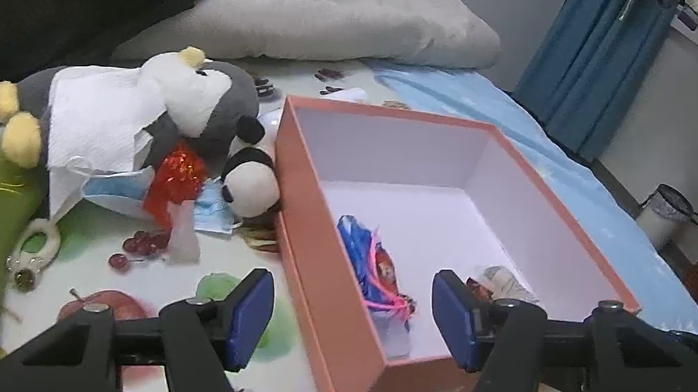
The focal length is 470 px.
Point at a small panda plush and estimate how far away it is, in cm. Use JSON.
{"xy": [249, 181], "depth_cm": 48.0}
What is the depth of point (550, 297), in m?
0.52
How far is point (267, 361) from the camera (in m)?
0.38
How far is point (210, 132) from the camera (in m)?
0.51
